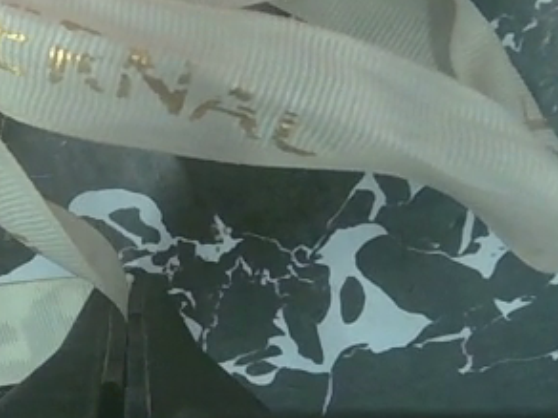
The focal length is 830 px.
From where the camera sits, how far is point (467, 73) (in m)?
0.132

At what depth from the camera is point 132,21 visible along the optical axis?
0.321ft

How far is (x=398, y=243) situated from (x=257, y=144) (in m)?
0.064

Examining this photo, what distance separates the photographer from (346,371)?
17.4cm

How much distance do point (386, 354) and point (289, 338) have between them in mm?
19

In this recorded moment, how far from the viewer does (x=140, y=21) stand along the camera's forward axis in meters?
0.098

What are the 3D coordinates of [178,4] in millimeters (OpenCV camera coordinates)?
(-12, -25, 100)

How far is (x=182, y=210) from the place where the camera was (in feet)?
0.542

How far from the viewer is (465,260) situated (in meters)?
0.162

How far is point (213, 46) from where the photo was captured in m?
0.099

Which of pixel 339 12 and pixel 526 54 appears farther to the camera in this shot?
pixel 526 54

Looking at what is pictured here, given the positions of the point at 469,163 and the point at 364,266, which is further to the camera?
the point at 364,266

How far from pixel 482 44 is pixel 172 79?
2.27 inches

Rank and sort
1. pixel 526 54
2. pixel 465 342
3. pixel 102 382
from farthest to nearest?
pixel 465 342 → pixel 526 54 → pixel 102 382

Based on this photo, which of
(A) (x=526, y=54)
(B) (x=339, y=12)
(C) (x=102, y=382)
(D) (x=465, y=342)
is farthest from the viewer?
(D) (x=465, y=342)

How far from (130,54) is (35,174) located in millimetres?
77

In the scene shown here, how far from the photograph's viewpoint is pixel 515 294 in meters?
0.163

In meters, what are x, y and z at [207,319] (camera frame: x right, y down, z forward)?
(-0.015, 0.023, 0.174)

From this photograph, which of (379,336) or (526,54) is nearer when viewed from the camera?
(526,54)

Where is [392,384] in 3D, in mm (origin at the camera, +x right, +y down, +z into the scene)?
(22, 35, 174)

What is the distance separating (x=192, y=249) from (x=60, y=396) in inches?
3.20

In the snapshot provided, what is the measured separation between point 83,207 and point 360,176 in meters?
0.056

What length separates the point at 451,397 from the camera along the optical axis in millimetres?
173
